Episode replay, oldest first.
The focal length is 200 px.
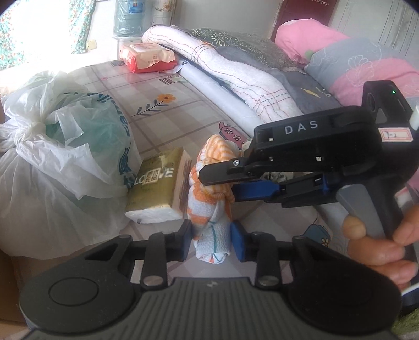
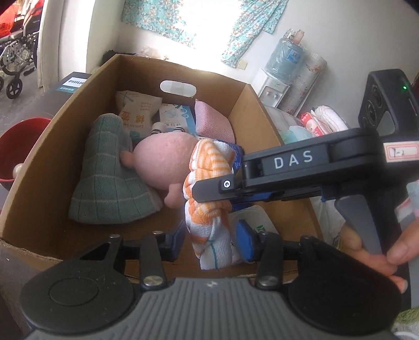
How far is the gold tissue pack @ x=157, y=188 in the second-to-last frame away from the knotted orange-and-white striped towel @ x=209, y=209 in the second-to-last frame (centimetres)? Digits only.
4.7
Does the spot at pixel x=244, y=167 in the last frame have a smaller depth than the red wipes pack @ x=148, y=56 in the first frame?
yes
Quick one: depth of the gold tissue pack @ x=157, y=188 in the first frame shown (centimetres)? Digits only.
15.7
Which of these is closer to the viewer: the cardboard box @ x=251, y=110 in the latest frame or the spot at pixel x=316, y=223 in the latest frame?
spot at pixel x=316, y=223 in the latest frame
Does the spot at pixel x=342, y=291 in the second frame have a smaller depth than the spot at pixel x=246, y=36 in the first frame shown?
yes
